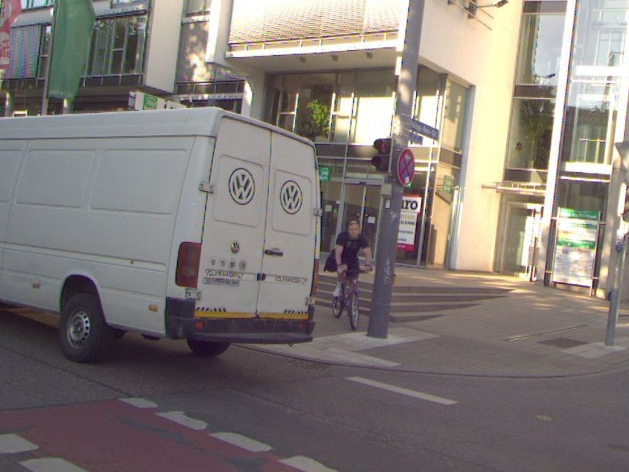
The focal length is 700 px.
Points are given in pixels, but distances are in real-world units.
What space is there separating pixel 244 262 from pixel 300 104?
24.8 meters

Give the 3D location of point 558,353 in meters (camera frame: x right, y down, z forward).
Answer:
(4.24, 1.97, 11.61)

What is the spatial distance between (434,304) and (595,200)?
1504 cm

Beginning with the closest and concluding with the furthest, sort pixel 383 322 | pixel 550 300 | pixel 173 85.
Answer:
1. pixel 383 322
2. pixel 550 300
3. pixel 173 85

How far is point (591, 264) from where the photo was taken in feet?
71.3

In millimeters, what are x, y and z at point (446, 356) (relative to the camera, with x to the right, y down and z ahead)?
(2011, 1757, 10323)

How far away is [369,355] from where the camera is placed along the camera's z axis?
32.4 ft

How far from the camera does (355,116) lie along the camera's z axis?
25898 millimetres

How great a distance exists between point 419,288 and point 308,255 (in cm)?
907

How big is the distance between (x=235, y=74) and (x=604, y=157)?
14.4 m

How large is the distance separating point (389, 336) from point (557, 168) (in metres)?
13.6

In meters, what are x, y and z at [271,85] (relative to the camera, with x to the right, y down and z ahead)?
(-1.68, -5.89, 28.88)

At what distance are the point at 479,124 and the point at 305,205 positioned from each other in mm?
18816

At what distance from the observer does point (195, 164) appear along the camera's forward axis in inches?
260

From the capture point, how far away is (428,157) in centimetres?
2331

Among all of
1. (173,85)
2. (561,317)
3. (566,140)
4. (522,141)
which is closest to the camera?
(561,317)

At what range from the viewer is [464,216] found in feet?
79.5

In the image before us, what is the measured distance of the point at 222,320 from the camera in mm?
6161

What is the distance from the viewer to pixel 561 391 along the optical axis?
868 cm

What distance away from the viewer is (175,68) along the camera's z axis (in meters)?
32.2

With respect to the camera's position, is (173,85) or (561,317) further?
(173,85)

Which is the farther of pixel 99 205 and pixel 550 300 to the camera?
pixel 550 300

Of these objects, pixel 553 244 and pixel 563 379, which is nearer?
pixel 563 379
